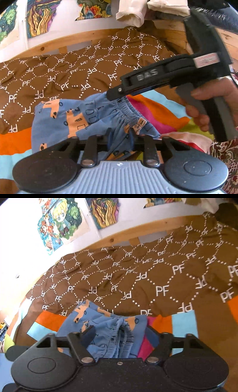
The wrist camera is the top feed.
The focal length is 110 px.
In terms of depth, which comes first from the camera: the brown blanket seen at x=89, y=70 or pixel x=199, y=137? pixel x=199, y=137
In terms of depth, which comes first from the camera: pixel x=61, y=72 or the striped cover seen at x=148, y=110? striped cover seen at x=148, y=110
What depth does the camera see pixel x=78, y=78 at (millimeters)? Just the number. 327
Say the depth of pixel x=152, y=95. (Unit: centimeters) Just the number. 28.2
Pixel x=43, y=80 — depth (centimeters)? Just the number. 30.2
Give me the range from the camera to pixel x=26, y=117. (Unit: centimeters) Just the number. 22.1
